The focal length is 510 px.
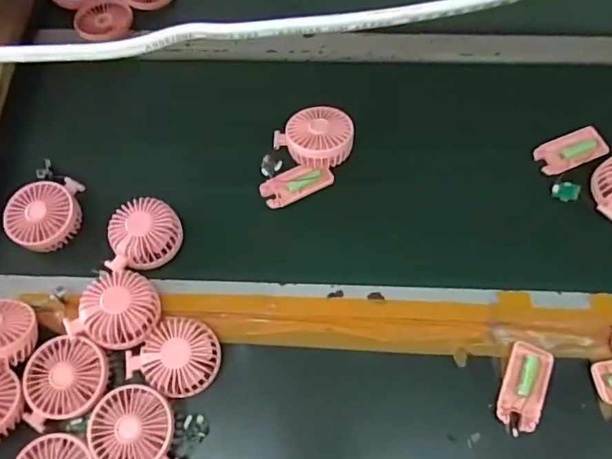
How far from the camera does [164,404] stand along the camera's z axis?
21.52 inches

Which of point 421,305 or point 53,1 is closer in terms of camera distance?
point 421,305

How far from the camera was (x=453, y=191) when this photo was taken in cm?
78.8

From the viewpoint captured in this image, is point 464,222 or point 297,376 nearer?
point 297,376

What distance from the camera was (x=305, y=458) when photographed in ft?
1.98

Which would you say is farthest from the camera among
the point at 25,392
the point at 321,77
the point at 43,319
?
the point at 321,77

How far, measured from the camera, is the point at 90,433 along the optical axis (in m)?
0.54

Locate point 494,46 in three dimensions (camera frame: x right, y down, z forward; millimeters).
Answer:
(281, -274, 767)

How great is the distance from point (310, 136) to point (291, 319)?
0.24 meters

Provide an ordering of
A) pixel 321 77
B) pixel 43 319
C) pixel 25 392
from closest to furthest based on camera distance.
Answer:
pixel 25 392, pixel 43 319, pixel 321 77

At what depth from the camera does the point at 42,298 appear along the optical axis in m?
0.63

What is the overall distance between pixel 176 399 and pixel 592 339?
0.50 metres

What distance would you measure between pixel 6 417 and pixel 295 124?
48.2cm

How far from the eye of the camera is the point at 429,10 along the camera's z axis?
0.449ft

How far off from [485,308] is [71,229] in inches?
21.03

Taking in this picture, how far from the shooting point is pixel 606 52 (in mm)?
799

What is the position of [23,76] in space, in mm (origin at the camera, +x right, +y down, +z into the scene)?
(-412, -223, 726)

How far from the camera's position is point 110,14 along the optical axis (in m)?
0.81

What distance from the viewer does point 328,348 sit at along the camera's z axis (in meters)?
0.63

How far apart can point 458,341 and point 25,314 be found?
512mm

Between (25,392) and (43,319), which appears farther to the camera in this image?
(43,319)

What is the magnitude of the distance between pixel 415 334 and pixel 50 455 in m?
0.43

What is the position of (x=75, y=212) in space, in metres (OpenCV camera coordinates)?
(-0.303, -0.022, 0.656)
